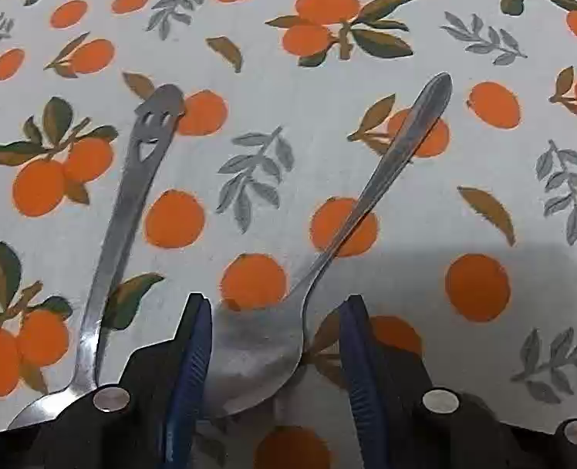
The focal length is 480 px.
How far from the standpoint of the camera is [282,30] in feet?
0.593

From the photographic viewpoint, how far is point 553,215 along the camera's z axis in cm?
14.0

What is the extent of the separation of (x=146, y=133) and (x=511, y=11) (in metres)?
0.164

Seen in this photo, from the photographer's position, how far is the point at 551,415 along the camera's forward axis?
0.383 ft

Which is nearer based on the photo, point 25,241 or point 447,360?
point 447,360

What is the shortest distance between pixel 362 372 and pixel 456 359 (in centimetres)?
4.7

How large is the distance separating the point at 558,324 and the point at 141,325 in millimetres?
127

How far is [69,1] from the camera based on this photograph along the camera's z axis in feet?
0.676

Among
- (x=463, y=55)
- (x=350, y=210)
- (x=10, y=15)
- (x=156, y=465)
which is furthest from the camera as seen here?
(x=10, y=15)

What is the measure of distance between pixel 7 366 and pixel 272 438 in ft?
0.299

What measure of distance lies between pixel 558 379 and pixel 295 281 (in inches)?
3.40

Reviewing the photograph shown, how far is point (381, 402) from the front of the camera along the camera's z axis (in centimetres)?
8.1

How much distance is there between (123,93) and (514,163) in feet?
0.490

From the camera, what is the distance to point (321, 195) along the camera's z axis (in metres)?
0.151

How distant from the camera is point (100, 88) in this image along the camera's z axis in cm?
17.8

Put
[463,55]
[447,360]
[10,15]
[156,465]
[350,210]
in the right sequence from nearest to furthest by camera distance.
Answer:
[156,465] → [447,360] → [350,210] → [463,55] → [10,15]

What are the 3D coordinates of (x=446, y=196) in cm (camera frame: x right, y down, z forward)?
(5.1, -1.2, 14.7)

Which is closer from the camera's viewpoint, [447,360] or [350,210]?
[447,360]

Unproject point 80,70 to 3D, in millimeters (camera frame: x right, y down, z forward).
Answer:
(-91, -70, 184)

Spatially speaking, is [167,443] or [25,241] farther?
[25,241]

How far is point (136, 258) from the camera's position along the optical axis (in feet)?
0.484

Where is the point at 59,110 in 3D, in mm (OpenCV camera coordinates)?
(-95, -50, 175)

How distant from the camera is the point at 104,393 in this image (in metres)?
0.080
